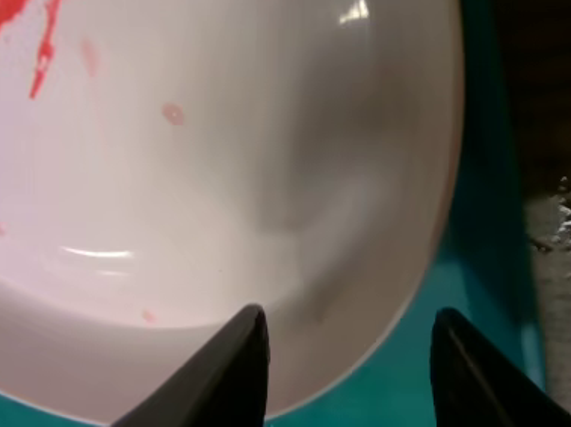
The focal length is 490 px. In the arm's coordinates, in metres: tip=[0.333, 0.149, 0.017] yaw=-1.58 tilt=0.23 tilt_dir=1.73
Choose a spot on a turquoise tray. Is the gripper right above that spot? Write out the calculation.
Turquoise tray: pixel (478, 282)
Spot straight below the gripper: (366, 269)
Error right in the picture ≈ 0.025 m
Error up in the picture ≈ -0.002 m
Picture right, in the arm's axes = (cos(yaw), sin(yaw)) = (cos(-1.58), sin(-1.58)) = (-0.009, -1.000)
Picture up, in the arm's axes = (-sin(yaw), cos(yaw)) = (1.000, -0.009)
Move = error right × picture right + error up × picture up = 0.025 × (-0.009, -1.000) + (-0.002) × (1.000, -0.009) = (-0.002, -0.025) m
New position = tip + move = (0.333, 0.149) + (-0.002, -0.025) = (0.331, 0.124) m
Length of the move = √((-0.002)² + (-0.025)²) = 0.025 m
Lined up (within 0.02 m)? 0.025 ≥ 0.02, so no
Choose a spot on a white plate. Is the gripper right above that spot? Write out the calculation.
White plate: pixel (212, 175)
Spot straight below the gripper: (366, 269)
Error right in the picture ≈ -0.038 m
Error up in the picture ≈ 0.018 m
Picture right, in the arm's axes = (cos(yaw), sin(yaw)) = (cos(-1.58), sin(-1.58)) = (-0.009, -1.000)
Picture up, in the arm's axes = (-sin(yaw), cos(yaw)) = (1.000, -0.009)
Move = error right × picture right + error up × picture up = -0.038 × (-0.009, -1.000) + 0.018 × (1.000, -0.009) = (0.018, 0.038) m
New position = tip + move = (0.333, 0.149) + (0.018, 0.038) = (0.351, 0.187) m
Length of the move = √(0.018² + 0.038²) = 0.042 m
Lined up (within 0.02 m)? 0.042 ≥ 0.02, so no
